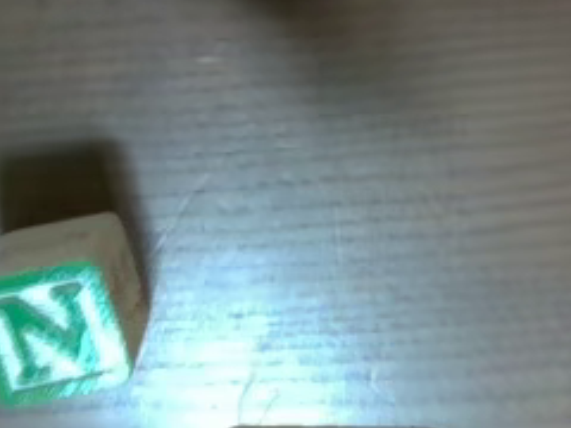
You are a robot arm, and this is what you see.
The depth of point column 217, row 29 is 7 in.
In this image, the depth of point column 507, row 117 is roughly 7 in.
In this image, the depth of point column 472, row 305 is roughly 8 in.
